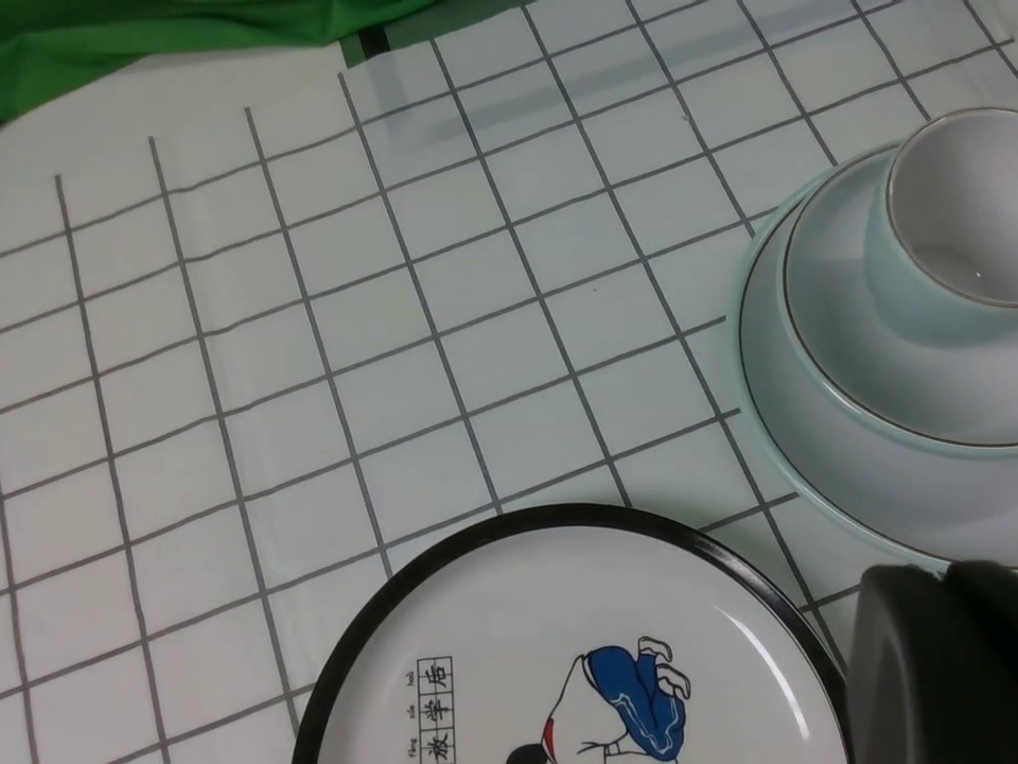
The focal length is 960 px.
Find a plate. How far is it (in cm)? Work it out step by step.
Position in the image: (578, 640)
Endpoints: (344, 634), (812, 634)
Apparent span = 812 - 344 = 468 px
Physical span ≈ 16.1 cm
Depth = focal length * physical span / apparent span = 960 * 16.1 / 468 = 33.0 cm
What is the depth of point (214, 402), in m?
0.402
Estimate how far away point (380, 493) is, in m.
0.380
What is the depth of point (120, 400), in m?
0.406
